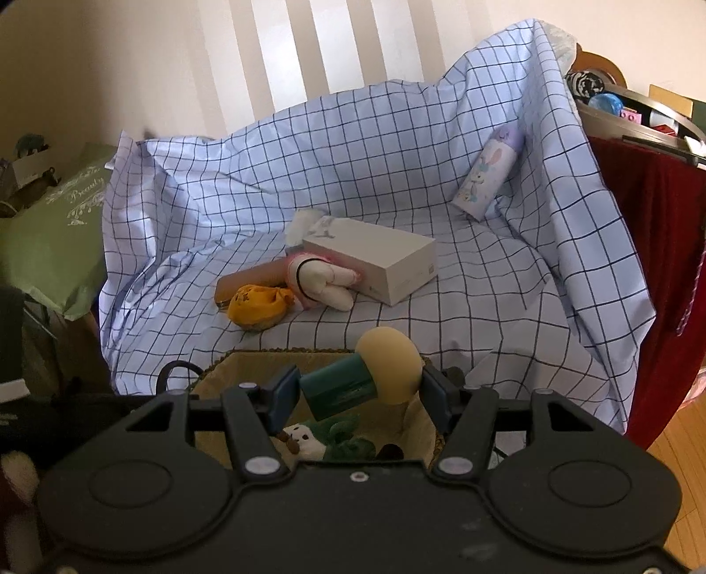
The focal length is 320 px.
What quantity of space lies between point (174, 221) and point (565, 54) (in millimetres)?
875

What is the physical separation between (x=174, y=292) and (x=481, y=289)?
486 mm

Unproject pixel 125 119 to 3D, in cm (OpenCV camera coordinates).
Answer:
(-62.9, -45.5, 62.0)

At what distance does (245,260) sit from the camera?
58.7cm

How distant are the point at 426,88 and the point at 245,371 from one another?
1.896 feet

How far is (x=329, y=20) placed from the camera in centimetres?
52.2

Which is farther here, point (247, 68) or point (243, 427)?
point (247, 68)

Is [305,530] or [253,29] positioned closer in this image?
[305,530]

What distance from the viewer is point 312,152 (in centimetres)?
62.1

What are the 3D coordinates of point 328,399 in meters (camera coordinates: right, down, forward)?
(-0.013, 0.041, 0.120)

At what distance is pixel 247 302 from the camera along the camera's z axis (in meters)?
0.371

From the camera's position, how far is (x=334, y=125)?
0.596 meters

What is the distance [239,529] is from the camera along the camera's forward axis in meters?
0.039

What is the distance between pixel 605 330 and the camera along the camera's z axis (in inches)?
10.57

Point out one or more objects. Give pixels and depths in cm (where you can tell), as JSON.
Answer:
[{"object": "mushroom-shaped soft toy", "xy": [366, 375], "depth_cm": 12.2}, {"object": "plush", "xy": [327, 442]}, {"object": "basket", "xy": [221, 367], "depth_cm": 33.3}]

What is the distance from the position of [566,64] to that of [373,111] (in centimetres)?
39.7

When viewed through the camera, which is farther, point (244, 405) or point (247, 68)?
point (247, 68)

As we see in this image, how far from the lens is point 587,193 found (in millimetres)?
293
